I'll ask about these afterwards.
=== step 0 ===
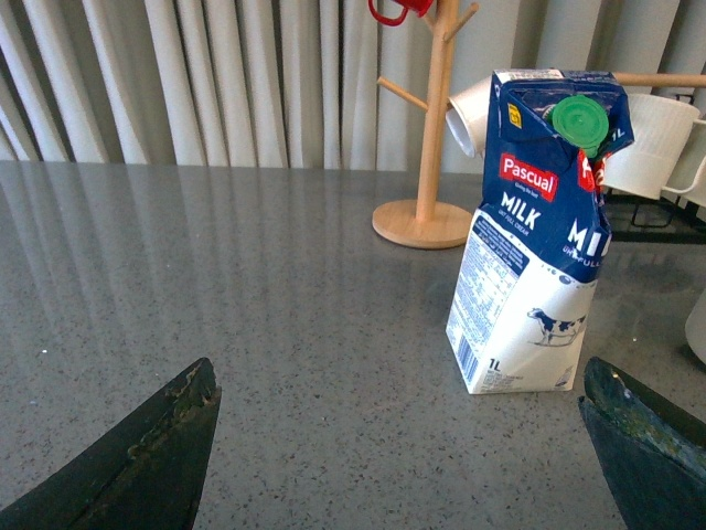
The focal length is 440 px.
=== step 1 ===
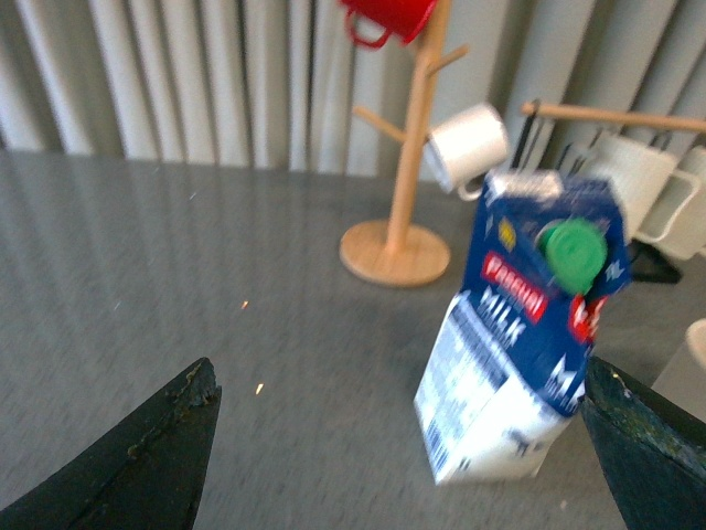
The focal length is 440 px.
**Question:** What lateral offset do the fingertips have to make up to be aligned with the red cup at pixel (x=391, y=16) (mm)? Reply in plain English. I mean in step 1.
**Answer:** 23 mm to the right to line up with the red cup at pixel (x=391, y=16).

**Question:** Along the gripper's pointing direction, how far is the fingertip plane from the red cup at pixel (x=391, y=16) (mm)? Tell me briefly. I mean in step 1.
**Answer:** Close to 331 mm.

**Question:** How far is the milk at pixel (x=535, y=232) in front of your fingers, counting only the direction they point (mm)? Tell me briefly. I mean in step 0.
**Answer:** Roughly 154 mm.

